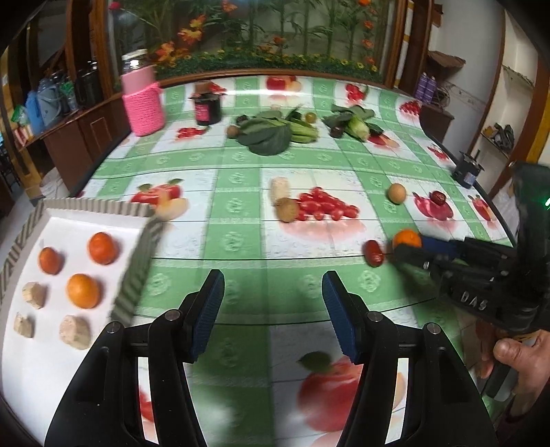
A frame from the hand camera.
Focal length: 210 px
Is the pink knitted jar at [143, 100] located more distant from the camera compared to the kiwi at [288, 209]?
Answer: Yes
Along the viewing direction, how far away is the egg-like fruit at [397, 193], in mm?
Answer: 236 millimeters
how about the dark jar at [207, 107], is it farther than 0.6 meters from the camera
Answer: No
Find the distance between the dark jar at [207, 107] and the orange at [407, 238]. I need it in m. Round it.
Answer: 0.39 meters
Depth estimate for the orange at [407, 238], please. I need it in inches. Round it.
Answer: 7 inches
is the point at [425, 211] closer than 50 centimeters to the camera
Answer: Yes
